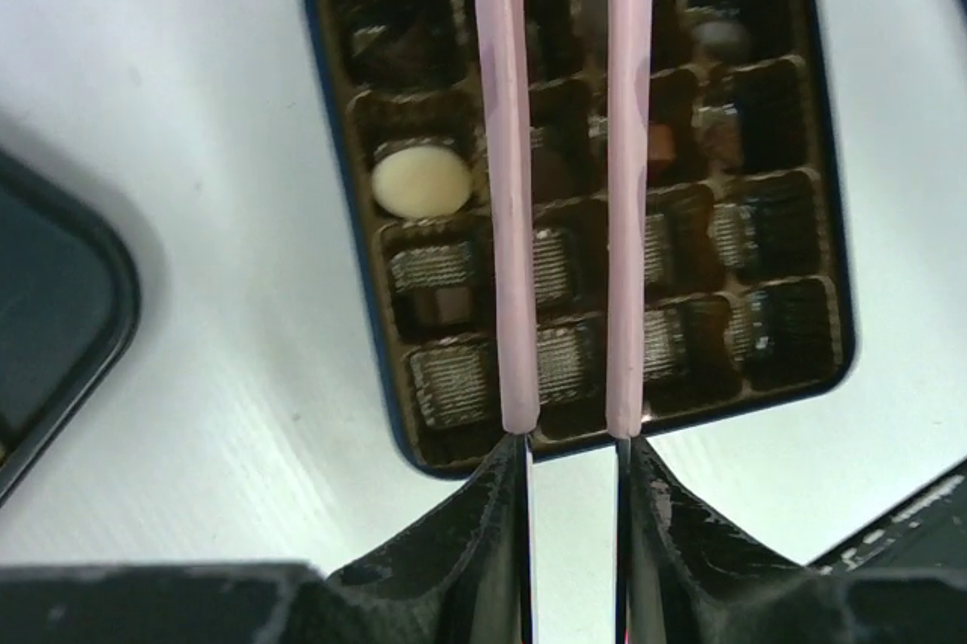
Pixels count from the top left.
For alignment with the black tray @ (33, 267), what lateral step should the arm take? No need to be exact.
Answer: 20 cm to the left.
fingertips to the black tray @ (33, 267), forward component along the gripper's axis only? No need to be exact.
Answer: 10 cm.
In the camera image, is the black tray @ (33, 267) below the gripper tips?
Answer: No.
